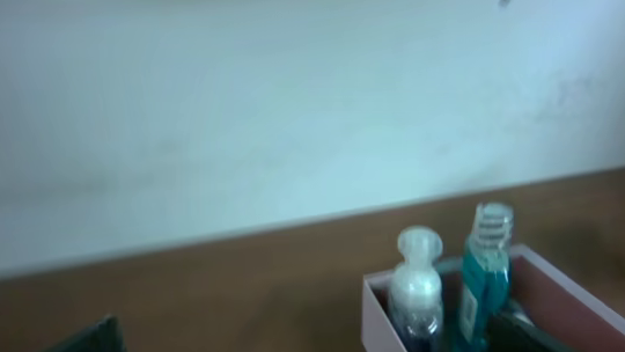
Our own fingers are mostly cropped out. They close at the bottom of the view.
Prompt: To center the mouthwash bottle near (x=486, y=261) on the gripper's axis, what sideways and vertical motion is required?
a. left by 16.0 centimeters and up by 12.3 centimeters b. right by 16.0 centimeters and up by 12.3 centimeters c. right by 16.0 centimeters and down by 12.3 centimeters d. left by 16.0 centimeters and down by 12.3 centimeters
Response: c

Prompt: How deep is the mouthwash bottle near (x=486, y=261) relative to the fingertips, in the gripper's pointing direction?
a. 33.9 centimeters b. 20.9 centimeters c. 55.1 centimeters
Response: b

